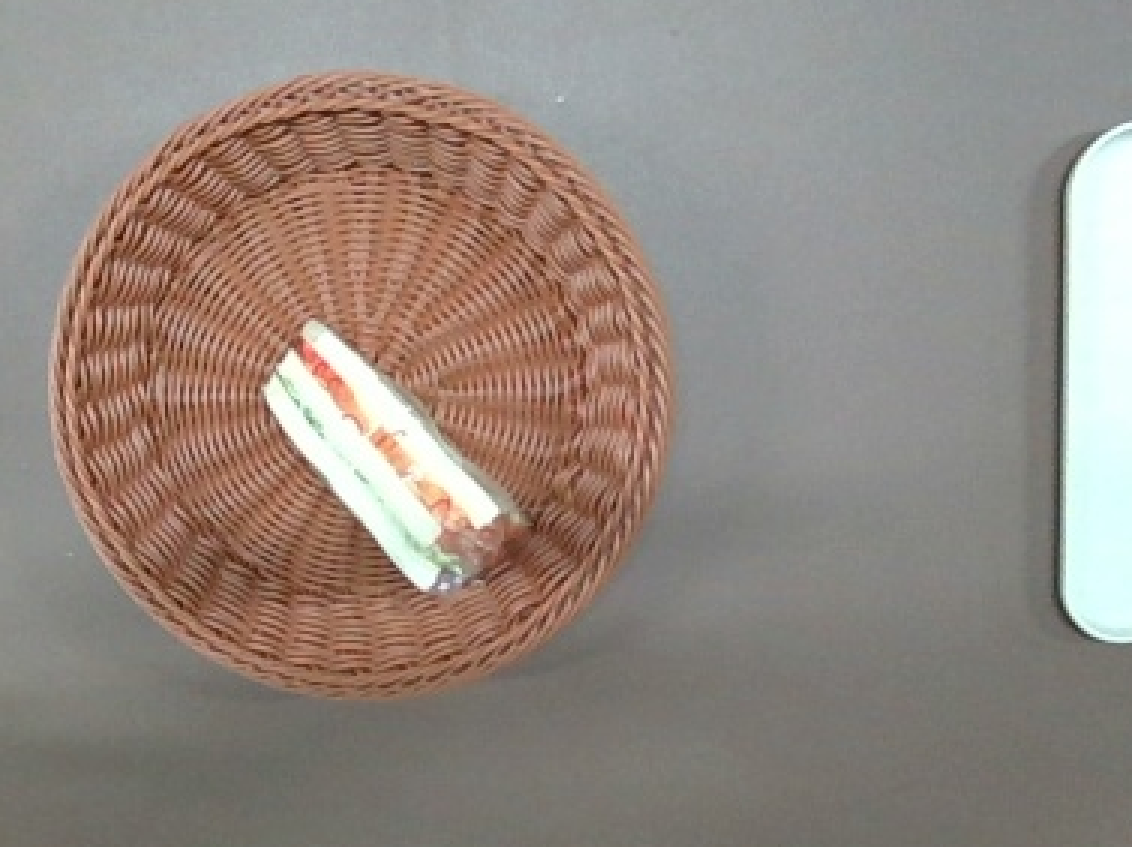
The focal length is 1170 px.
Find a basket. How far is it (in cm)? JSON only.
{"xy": [397, 208], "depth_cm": 56.5}
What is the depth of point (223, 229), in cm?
57.0
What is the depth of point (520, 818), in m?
0.648
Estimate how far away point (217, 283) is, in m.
0.576
